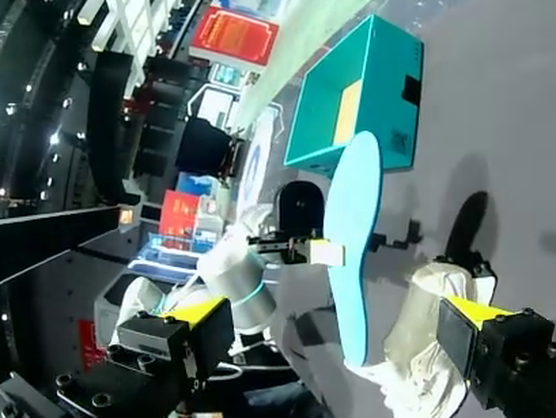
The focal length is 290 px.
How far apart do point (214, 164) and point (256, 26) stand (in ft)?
11.981

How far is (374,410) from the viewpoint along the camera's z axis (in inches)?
17.63

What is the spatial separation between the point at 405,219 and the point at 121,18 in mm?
8036

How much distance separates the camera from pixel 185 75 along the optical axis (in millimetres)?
6817

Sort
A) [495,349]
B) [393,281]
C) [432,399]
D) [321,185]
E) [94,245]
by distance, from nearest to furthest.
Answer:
[495,349]
[432,399]
[393,281]
[321,185]
[94,245]

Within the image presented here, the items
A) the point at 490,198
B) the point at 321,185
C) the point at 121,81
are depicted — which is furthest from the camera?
the point at 121,81

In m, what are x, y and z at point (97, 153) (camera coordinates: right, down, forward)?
(-4.787, -1.342, 6.354)

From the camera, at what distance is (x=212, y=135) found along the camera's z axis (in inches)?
270.65

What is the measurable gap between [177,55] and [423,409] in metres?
8.388

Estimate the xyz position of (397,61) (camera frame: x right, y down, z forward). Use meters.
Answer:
(0.225, -0.292, 0.480)

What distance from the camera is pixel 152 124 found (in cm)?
690.0

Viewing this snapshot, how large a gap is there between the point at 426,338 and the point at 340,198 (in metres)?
0.193

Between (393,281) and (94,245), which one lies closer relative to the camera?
(393,281)

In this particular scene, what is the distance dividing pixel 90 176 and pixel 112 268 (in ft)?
8.082

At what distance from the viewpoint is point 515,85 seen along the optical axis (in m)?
0.283

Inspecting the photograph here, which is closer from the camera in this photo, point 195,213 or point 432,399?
point 432,399

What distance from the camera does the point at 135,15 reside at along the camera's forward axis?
5708 mm

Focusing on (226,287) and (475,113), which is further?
(226,287)

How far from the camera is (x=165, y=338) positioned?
71 millimetres

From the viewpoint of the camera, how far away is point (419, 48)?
498mm

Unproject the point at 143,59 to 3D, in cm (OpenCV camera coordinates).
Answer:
(-398.7, -402.8, 670.3)

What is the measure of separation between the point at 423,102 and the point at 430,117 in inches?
1.85

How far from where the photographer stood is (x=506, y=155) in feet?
0.981
